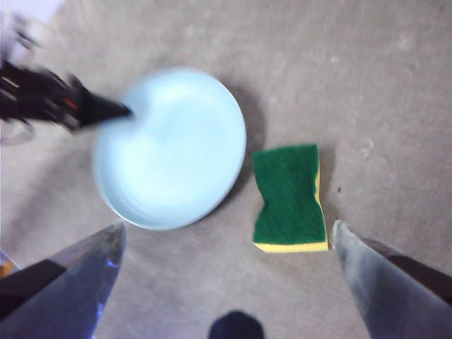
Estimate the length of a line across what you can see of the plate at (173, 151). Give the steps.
True size ≈ 20.4 cm
Edges: (120, 217), (222, 84)
Apparent size = √((222 − 120)² + (217 − 84)²) = 168 px
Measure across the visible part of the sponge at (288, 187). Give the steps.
True size ≈ 10.3 cm
Edges: (287, 146), (291, 252)
Apparent size = √((291 − 287)² + (252 − 146)²) = 106 px
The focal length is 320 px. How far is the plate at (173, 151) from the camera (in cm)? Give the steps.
Depth = focal length × true size / apparent size = 320 × 20.4 / 168 = 38.9 cm
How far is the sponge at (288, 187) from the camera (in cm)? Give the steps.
Depth = focal length × true size / apparent size = 320 × 10.3 / 106 = 31.1 cm
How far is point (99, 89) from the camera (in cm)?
55.2
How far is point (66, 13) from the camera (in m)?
0.730
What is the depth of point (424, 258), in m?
0.268
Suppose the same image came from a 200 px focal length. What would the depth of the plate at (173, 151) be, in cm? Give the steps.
Depth = focal length × true size / apparent size = 200 × 20.4 / 168 = 24.3 cm
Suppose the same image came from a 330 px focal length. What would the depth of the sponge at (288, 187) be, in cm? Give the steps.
Depth = focal length × true size / apparent size = 330 × 10.3 / 106 = 32.1 cm
